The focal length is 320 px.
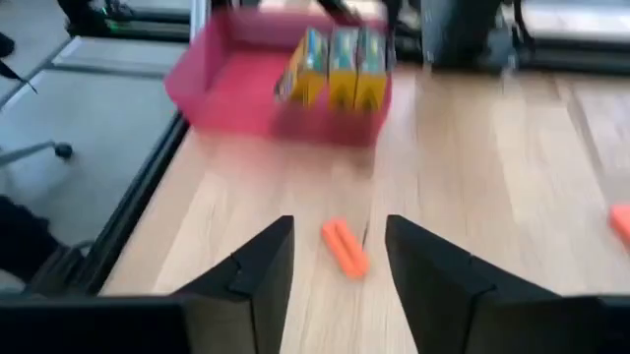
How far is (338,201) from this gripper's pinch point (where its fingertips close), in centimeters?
22.8

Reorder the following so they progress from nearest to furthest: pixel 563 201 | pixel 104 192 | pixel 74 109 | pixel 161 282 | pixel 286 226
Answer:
pixel 286 226 < pixel 161 282 < pixel 563 201 < pixel 104 192 < pixel 74 109

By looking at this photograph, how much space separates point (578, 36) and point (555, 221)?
32.9 centimetres

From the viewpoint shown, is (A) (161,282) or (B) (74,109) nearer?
(A) (161,282)

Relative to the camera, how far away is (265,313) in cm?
6.6

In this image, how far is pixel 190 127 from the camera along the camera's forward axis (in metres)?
0.41

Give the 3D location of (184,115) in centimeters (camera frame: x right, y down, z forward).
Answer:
(-15.5, -7.2, 38.3)

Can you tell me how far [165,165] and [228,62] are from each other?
196mm

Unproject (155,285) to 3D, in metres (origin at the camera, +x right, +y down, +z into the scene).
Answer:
(-0.145, 0.100, 0.290)

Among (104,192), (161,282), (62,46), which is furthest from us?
(62,46)

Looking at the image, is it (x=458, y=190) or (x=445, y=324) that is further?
(x=458, y=190)

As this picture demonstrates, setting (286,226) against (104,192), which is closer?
(286,226)

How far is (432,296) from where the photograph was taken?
0.245ft

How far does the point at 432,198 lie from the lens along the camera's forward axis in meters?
0.34

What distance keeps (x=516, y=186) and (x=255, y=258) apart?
1.157 feet

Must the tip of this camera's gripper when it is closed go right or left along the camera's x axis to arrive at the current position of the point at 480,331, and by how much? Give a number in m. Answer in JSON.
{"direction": "right", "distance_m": 0.020}

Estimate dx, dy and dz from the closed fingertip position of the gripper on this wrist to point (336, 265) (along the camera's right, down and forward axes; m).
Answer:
(0.010, 0.064, 0.186)

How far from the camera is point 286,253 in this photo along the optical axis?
0.09 meters

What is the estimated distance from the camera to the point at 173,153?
1.285 feet

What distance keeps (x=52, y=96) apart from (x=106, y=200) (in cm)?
89.0

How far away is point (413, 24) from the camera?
1.637 ft

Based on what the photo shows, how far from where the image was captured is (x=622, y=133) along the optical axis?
378 millimetres

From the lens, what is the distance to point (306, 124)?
1.171 feet

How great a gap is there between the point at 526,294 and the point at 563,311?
0.065 feet

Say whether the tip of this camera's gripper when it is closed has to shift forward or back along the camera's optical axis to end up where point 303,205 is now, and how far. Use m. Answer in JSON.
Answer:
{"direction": "forward", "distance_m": 0.226}

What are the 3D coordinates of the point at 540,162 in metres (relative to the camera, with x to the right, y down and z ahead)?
(0.256, -0.015, 0.357)

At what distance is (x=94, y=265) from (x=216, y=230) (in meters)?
0.12
